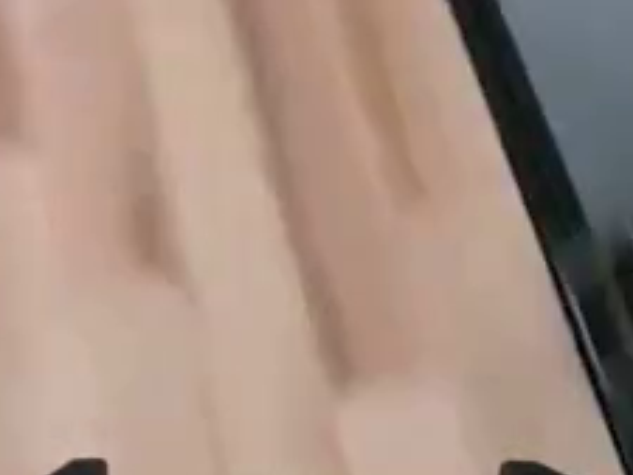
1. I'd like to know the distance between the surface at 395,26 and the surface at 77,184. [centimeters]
16 centimeters
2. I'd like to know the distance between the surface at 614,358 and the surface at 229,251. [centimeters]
15 centimeters
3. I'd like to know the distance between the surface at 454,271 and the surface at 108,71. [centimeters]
16 centimeters
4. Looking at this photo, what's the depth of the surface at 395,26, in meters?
0.42 meters
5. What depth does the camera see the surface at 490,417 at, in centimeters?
33 centimeters
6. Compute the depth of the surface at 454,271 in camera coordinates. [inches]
14 inches
